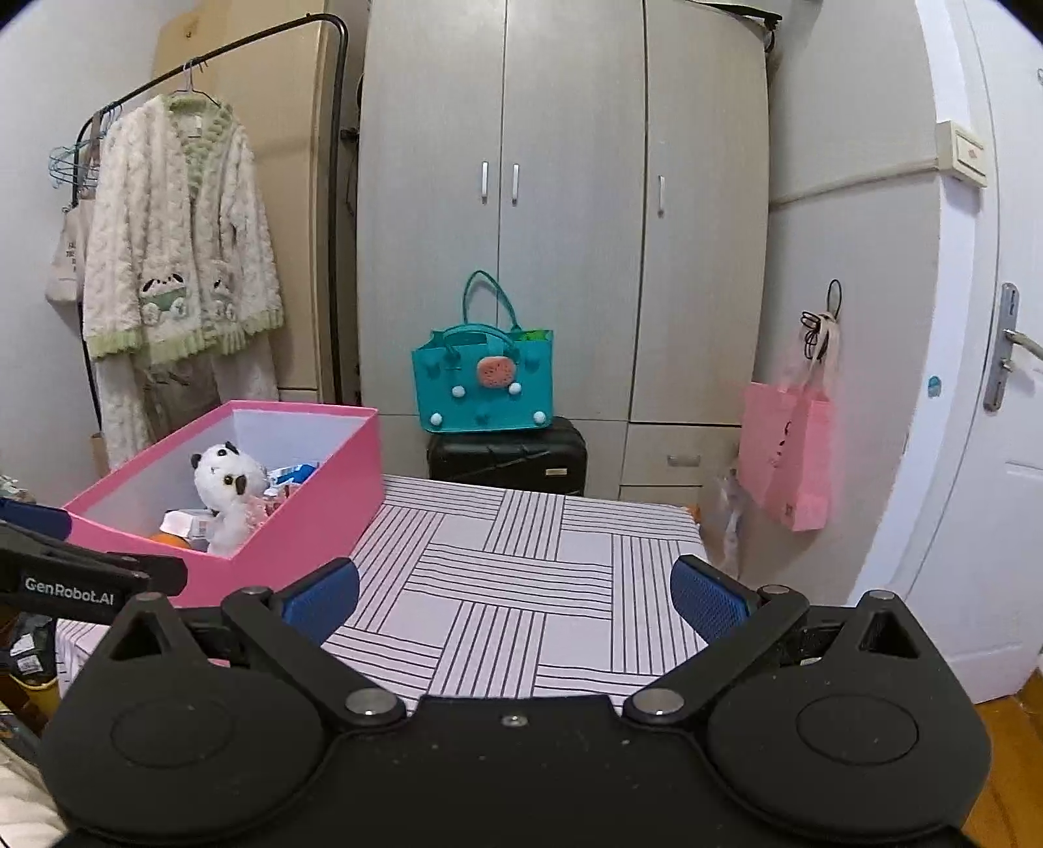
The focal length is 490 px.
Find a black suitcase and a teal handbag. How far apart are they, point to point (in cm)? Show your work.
Black suitcase: at (530, 460), depth ≈ 103.7 cm
Teal handbag: at (483, 378), depth ≈ 98.8 cm
Gap in the image plane ≈ 19.5 cm
Depth gap = 103.7 − 98.8 = 4.9 cm
Straight-line distance = √(gap in the image plane² + depth gap²) = √(19.5² + 4.9²) = 20.1 cm
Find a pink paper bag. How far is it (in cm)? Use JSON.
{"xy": [787, 422], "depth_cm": 88.6}
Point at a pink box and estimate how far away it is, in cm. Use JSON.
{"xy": [117, 513], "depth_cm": 32.4}
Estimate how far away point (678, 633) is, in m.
0.359
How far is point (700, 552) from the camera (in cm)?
47.0
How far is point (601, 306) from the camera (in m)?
1.125
